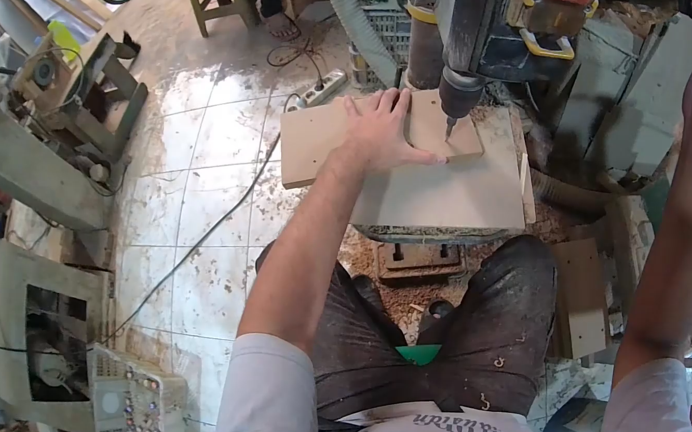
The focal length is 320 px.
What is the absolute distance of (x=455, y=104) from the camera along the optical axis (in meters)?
0.33

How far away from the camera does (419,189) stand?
44.2 cm

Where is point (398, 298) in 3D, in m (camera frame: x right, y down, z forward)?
(0.142, 0.232, 0.868)

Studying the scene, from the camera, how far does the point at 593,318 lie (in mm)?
571

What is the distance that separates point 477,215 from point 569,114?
74.7cm

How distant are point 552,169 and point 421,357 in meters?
0.84

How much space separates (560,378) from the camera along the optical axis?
2.359 feet

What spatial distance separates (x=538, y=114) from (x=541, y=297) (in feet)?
2.43

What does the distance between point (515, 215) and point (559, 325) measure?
0.43 m

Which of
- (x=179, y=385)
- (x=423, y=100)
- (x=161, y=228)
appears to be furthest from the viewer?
(x=161, y=228)

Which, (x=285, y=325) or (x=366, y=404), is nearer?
(x=285, y=325)

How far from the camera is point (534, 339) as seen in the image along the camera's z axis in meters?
0.43

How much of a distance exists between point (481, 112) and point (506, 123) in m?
0.05

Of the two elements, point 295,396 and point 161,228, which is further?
point 161,228

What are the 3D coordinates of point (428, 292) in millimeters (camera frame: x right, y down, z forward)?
(227, 216, 862)

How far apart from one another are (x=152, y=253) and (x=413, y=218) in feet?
3.30

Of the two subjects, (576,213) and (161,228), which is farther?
(161,228)

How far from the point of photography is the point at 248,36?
1.33 m

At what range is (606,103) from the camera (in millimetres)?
733

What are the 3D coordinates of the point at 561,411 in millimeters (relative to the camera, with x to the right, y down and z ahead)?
(628, 621, 677)

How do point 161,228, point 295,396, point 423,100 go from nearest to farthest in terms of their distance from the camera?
1. point 295,396
2. point 423,100
3. point 161,228

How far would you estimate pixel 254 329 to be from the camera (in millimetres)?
282

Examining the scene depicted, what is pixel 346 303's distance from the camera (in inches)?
20.22
